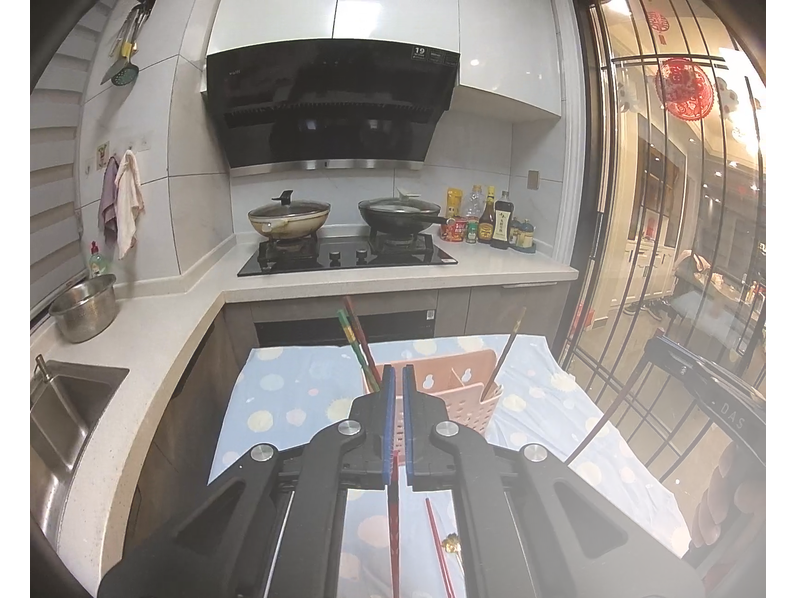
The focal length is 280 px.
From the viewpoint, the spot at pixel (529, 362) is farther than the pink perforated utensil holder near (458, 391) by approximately 0.27 metres.
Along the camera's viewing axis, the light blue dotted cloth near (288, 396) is 0.46 metres out.
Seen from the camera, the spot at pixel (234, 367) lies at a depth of 0.81 metres.
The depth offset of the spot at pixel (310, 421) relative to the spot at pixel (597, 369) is -0.59 metres.
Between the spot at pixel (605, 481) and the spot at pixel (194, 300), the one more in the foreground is the spot at pixel (605, 481).
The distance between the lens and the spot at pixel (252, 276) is 0.83 metres.
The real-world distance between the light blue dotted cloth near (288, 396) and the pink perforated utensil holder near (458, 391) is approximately 0.31 metres.
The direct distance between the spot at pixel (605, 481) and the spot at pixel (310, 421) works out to 0.50 metres.
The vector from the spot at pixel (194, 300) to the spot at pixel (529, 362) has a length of 0.89 metres.
